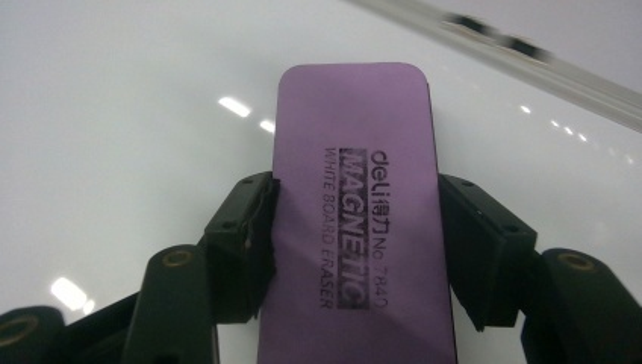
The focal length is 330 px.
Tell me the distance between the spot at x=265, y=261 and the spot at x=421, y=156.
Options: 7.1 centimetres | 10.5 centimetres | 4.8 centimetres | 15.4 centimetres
4.8 centimetres
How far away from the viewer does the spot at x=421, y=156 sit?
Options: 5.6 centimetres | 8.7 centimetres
8.7 centimetres
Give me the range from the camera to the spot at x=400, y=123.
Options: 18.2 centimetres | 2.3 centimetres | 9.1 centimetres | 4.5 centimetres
9.1 centimetres
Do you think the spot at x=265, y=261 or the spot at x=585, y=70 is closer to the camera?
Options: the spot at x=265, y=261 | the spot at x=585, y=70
the spot at x=265, y=261
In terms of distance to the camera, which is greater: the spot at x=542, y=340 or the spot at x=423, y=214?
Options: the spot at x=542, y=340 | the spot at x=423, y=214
the spot at x=423, y=214
